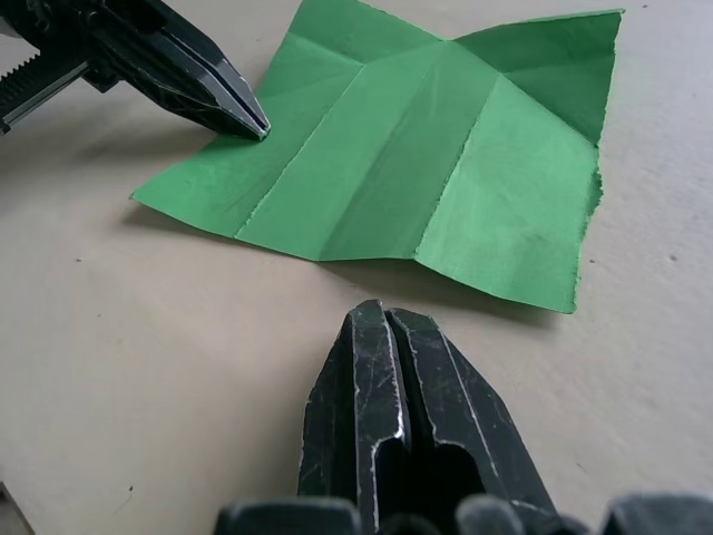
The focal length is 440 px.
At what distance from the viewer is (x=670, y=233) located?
115mm

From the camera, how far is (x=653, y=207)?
120mm

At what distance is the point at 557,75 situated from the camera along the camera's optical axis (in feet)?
0.501

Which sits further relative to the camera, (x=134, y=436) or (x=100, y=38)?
(x=100, y=38)

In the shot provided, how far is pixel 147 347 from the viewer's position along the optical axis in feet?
0.395

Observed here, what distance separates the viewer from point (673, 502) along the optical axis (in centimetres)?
4.2

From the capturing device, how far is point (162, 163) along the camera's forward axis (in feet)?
0.585

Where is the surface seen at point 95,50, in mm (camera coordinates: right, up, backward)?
(-100, 82, -165)

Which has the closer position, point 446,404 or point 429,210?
point 446,404

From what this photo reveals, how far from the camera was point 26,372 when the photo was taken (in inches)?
4.75

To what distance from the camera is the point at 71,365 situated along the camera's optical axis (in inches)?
4.75

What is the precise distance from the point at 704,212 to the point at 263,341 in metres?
0.125

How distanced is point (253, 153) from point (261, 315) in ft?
0.243

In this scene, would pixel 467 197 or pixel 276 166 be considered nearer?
pixel 467 197

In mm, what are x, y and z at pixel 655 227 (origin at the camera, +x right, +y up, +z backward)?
(81, 10, -117)

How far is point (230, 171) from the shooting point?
0.162m

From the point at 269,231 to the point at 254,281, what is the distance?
0.063ft

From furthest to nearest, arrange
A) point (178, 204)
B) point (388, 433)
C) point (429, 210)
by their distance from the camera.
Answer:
point (178, 204)
point (429, 210)
point (388, 433)

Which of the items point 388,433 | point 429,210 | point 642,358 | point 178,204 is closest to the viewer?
point 388,433

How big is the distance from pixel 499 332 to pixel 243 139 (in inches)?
4.84

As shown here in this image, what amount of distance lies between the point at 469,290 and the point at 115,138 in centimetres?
17.2

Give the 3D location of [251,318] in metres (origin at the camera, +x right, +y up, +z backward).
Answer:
(-0.029, -0.015, -0.121)

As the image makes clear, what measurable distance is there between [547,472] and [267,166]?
12.8 centimetres
